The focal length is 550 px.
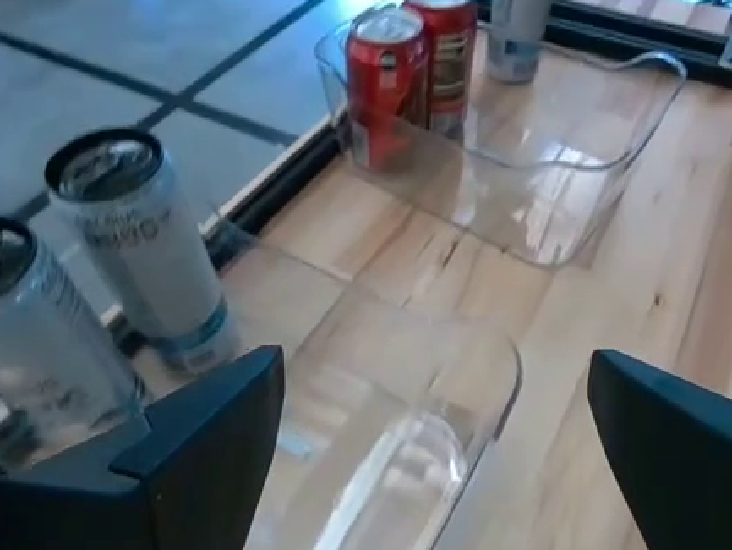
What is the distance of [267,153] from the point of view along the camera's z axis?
181.7 cm

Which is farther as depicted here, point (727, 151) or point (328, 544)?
point (727, 151)

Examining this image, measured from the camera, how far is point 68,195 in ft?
0.83

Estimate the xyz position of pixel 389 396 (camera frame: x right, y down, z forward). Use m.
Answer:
(0.016, 0.079, 0.354)

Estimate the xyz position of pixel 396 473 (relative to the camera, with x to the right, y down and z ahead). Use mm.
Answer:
(18, 117, 322)

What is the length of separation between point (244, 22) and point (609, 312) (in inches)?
95.40

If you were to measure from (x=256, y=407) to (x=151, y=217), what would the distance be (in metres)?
0.20

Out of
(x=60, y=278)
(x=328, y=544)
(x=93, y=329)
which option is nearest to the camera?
(x=60, y=278)

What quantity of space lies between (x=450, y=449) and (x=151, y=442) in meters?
0.29

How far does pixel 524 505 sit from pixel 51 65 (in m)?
2.57

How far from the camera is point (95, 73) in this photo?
220.4 centimetres

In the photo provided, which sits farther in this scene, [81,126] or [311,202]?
[81,126]

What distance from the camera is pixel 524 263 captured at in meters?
0.42

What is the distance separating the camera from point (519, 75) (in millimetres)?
570

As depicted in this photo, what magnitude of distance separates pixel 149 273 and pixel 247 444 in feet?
0.73

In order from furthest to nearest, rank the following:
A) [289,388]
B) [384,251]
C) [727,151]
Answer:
[727,151] > [384,251] > [289,388]

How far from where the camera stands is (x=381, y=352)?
376 millimetres

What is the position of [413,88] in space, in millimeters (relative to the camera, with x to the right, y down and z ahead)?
(37, -144, 424)

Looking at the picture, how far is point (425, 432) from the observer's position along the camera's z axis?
13.26 inches

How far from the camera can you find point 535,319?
0.39 metres

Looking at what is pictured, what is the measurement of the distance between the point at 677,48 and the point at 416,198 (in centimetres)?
37.9

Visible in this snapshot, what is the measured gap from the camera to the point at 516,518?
0.990ft

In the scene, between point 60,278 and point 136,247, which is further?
point 136,247
